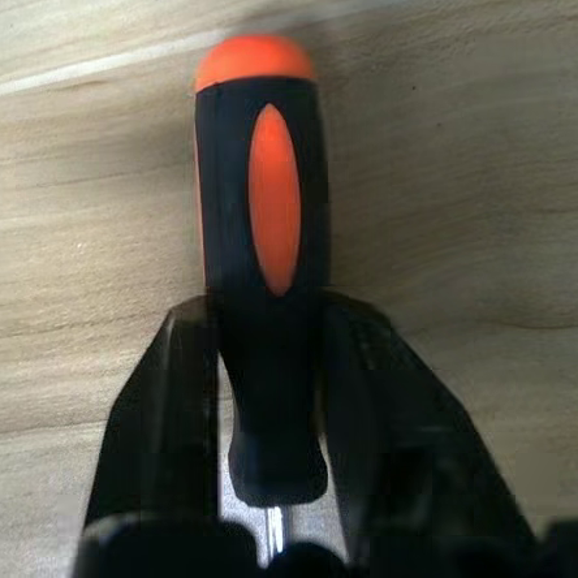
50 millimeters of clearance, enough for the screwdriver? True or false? True.
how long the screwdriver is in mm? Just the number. 89
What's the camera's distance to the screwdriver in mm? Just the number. 90
